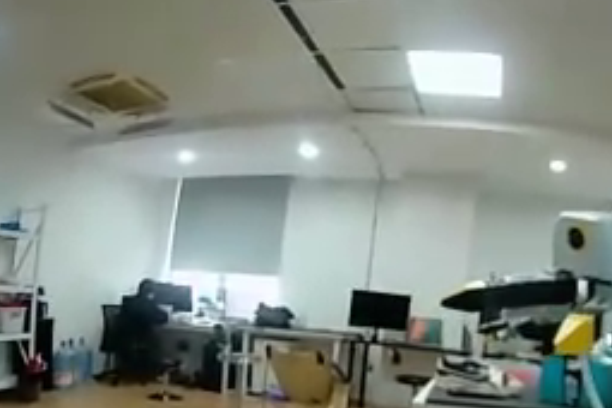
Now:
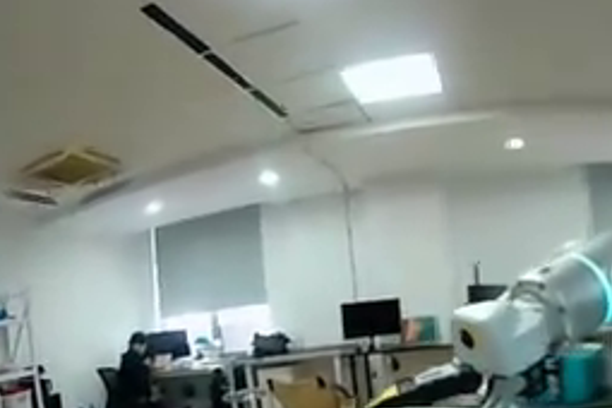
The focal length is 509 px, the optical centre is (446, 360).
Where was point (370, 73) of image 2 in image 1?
[436, 62]
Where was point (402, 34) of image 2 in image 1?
[477, 30]
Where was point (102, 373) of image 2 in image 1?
[104, 309]
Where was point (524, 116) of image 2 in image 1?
[572, 139]
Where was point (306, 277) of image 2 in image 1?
[322, 258]
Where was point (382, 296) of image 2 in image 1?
[395, 290]
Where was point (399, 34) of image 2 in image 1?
[475, 29]
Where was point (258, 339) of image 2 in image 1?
[261, 309]
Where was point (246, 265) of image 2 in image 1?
[265, 234]
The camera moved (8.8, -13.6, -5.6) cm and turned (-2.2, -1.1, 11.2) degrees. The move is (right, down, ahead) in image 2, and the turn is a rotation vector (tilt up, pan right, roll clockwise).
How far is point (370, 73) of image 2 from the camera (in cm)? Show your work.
Same point in image 1: (436, 62)
Lens distortion: too large to triangulate
Estimated depth ~ 279.0 cm
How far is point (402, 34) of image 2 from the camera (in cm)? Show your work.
Same point in image 1: (477, 30)
Lens distortion: too large to triangulate
Estimated depth ~ 241.2 cm
